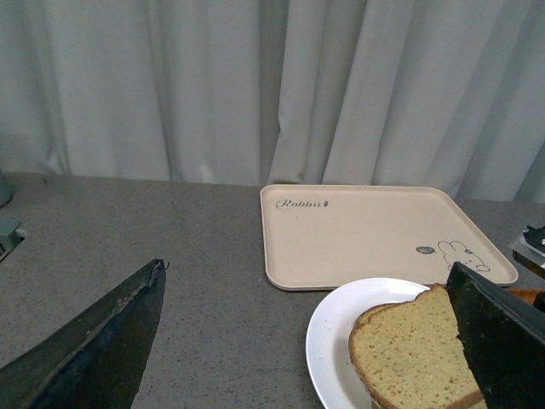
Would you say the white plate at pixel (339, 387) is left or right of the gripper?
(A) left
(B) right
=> (B)
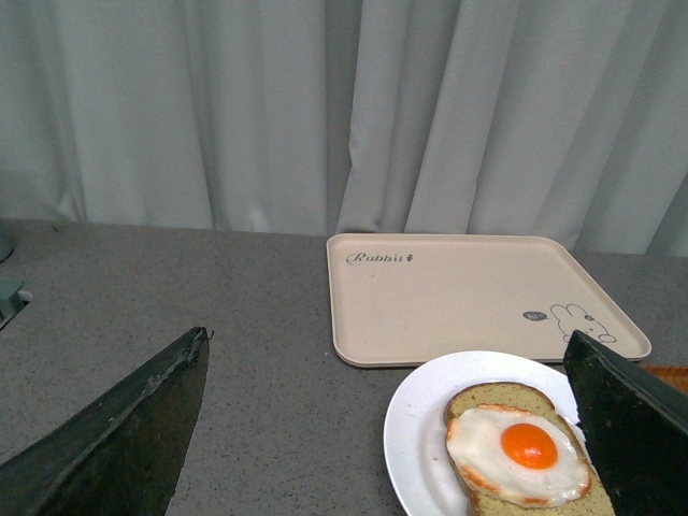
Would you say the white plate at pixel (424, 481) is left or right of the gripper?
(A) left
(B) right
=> (B)
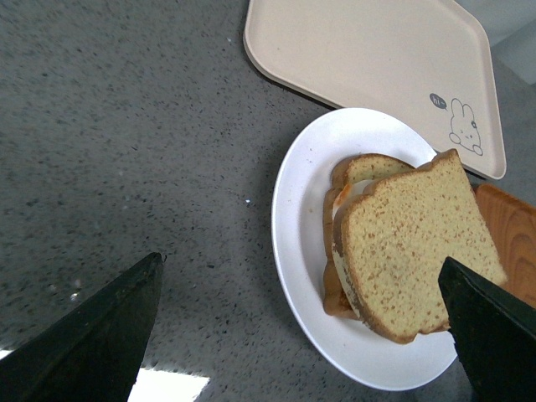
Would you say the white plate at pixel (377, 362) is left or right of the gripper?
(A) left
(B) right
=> (B)
